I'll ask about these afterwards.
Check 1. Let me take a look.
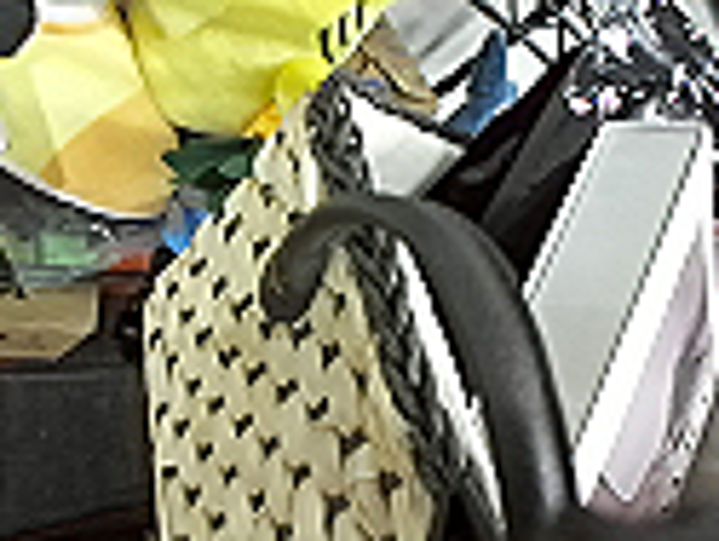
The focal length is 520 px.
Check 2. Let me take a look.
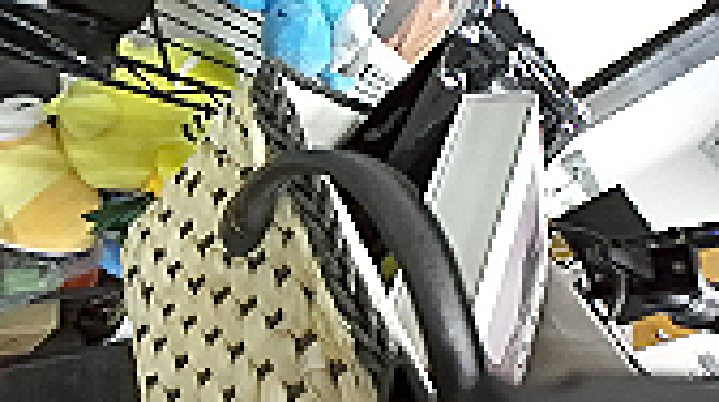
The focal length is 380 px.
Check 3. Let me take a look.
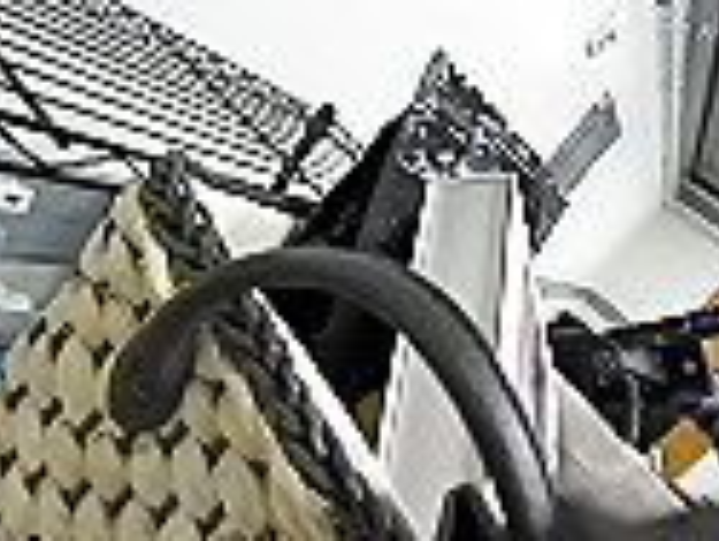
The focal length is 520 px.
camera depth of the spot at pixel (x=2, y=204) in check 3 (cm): 57.8
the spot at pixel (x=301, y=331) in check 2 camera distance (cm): 14.3
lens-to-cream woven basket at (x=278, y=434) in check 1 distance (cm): 17.4
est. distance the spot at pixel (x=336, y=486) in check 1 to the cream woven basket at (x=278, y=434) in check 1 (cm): 3.4
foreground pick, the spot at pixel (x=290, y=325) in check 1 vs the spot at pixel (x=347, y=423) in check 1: spot at pixel (x=347, y=423) in check 1
